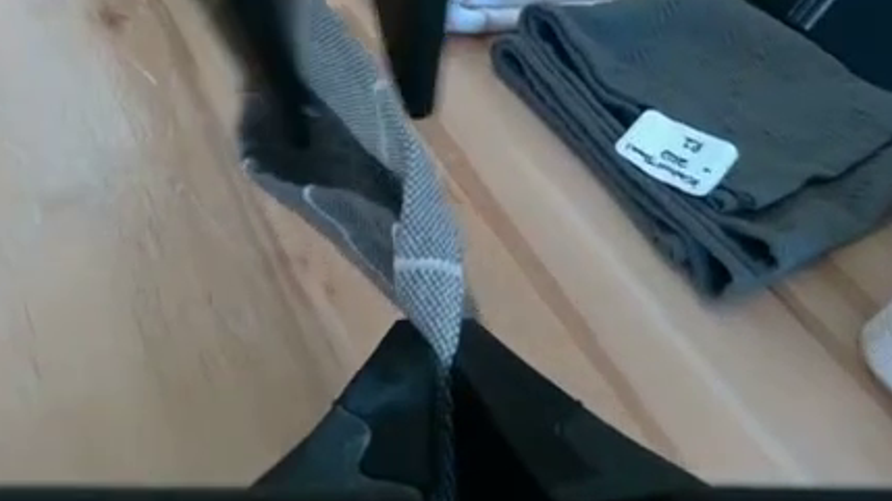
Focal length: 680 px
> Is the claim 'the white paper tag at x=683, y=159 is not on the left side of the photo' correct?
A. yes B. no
A. yes
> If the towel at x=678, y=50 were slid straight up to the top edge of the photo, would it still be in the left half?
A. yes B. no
B. no
